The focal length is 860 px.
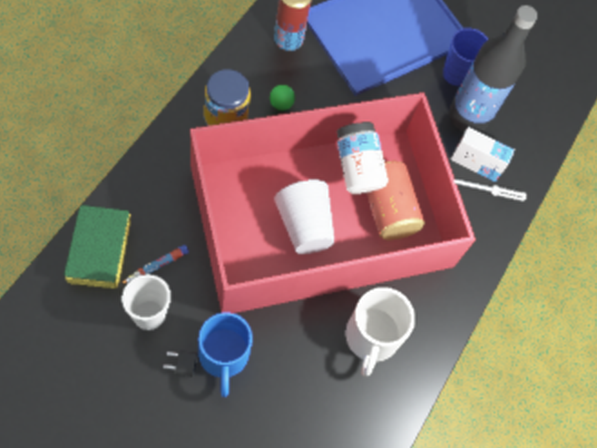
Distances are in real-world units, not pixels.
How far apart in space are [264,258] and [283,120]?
0.219m

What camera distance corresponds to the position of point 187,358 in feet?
4.156

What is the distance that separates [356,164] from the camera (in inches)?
51.35

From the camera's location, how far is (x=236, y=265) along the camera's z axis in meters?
1.350

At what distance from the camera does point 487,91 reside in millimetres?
1366

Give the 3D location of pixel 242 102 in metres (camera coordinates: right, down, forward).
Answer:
(-0.089, -0.193, 1.358)

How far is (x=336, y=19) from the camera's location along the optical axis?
155.2cm

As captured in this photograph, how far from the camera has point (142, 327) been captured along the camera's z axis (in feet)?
4.221

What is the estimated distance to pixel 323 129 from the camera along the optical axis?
139.5 centimetres

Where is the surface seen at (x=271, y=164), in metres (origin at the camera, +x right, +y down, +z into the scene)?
(-0.045, -0.100, 1.424)

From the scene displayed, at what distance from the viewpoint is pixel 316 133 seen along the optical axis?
1.401 meters

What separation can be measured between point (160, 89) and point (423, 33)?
2.700ft

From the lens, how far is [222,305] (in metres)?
1.288

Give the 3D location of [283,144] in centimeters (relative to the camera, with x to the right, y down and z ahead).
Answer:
(-2.4, -13.2, 141.0)
